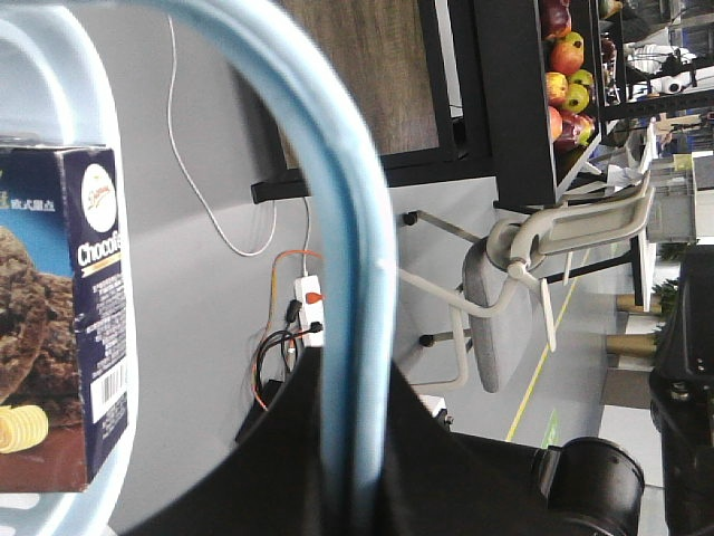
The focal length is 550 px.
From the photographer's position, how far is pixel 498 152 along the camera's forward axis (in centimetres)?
105.2

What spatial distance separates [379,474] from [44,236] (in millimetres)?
153

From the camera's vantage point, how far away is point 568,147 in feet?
3.892

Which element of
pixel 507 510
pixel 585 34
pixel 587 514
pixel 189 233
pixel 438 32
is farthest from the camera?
pixel 585 34

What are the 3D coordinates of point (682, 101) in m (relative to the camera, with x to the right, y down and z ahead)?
(0.916, -0.386, 1.500)

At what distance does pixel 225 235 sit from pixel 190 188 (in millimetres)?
154

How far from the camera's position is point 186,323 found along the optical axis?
4.120ft

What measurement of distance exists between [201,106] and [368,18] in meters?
0.443

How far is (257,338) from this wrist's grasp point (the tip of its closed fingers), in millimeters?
1370

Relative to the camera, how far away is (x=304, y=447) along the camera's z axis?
78 mm

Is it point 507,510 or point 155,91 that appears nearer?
point 507,510

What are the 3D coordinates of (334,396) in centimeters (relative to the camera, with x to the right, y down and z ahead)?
(-0.1, 2.3, 8.2)

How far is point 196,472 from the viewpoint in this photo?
128.3 cm

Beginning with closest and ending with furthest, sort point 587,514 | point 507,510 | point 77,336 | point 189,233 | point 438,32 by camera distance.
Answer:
point 507,510, point 77,336, point 587,514, point 438,32, point 189,233

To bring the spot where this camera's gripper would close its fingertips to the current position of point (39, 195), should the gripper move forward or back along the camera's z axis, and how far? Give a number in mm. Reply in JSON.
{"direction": "forward", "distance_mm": 63}

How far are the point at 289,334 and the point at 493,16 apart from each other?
0.980 metres

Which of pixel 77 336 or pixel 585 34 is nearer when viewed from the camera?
pixel 77 336

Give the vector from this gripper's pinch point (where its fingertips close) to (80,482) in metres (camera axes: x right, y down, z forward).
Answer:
(-0.095, 0.056, 0.079)

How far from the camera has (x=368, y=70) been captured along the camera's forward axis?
3.945 feet

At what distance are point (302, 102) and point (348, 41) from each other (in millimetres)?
1204

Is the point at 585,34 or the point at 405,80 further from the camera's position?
the point at 585,34

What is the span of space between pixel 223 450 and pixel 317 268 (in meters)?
0.581

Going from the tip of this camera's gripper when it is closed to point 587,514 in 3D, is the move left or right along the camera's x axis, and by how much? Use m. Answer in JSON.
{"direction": "right", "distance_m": 0.148}

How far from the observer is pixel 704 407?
12.41 inches

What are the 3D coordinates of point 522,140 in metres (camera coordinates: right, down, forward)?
(0.330, -0.191, 1.019)

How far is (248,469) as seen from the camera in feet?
0.235

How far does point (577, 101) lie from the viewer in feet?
4.429
